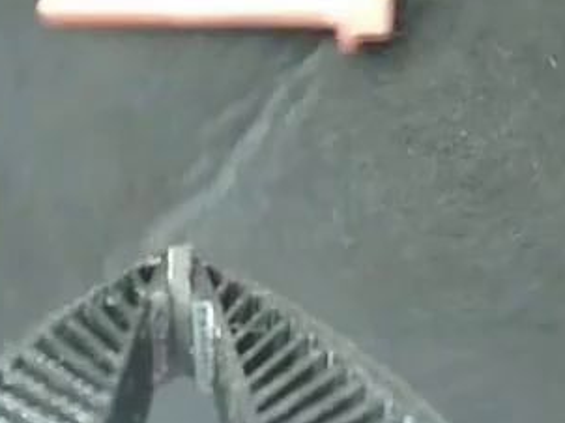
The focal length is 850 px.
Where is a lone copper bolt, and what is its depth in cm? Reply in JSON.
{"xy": [208, 0], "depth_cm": 17.5}
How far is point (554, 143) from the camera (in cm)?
18.2
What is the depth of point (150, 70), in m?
0.183
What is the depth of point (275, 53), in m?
0.179
